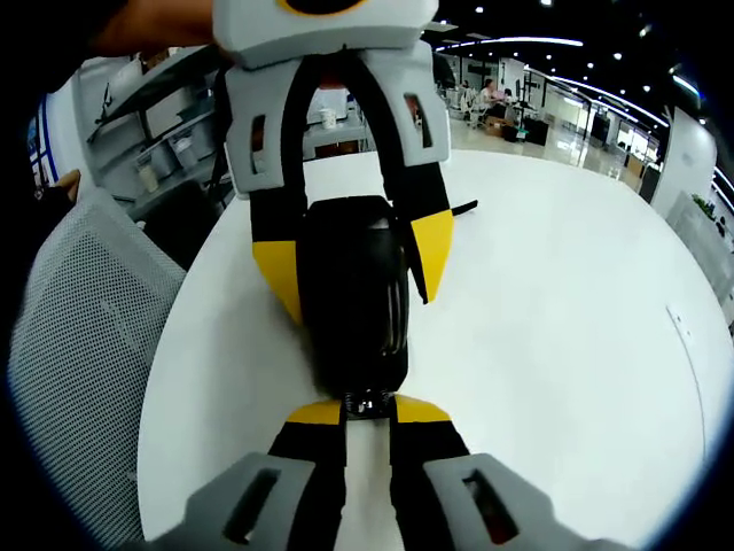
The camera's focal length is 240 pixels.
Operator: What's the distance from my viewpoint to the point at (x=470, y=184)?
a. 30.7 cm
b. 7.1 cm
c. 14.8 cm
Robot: a. 30.7 cm
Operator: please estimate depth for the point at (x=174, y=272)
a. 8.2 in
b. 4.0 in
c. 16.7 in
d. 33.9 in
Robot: a. 8.2 in
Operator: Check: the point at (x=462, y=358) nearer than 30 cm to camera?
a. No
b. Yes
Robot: b. Yes
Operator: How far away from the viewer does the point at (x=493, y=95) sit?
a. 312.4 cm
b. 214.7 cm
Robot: a. 312.4 cm
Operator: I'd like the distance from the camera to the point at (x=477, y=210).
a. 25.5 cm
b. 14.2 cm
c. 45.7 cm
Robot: a. 25.5 cm
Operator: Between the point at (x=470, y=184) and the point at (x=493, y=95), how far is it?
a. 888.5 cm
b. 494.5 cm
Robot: b. 494.5 cm
